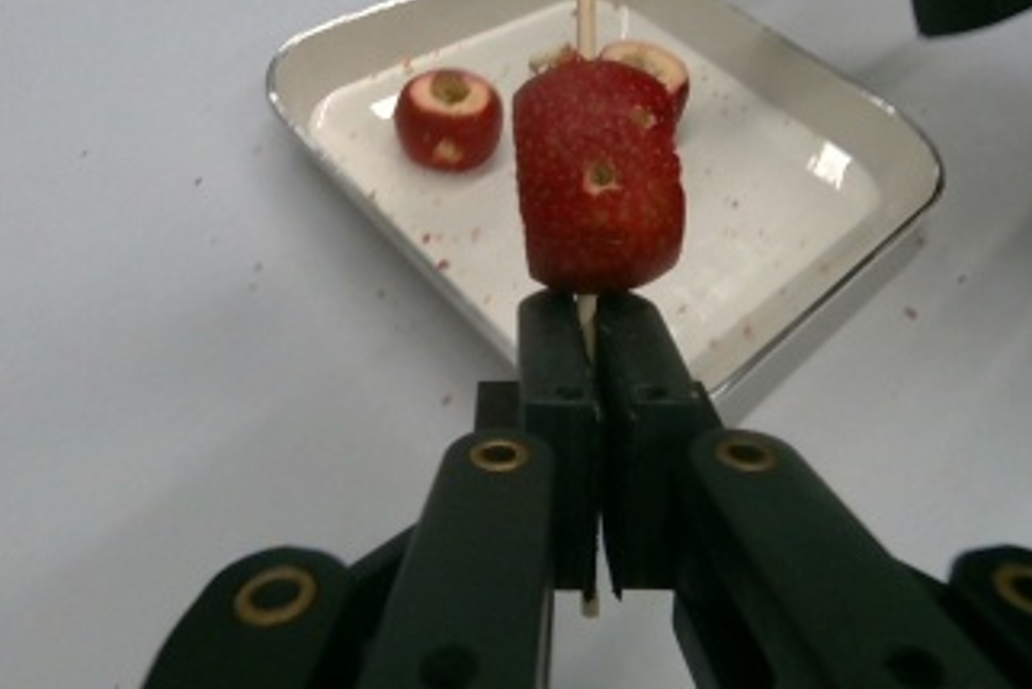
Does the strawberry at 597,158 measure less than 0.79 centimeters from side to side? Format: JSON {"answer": false}
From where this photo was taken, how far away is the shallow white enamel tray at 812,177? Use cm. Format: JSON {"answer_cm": 21.0}
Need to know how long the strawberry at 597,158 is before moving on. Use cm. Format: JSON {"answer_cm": 2.8}
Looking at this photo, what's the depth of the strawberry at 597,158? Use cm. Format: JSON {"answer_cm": 8.0}
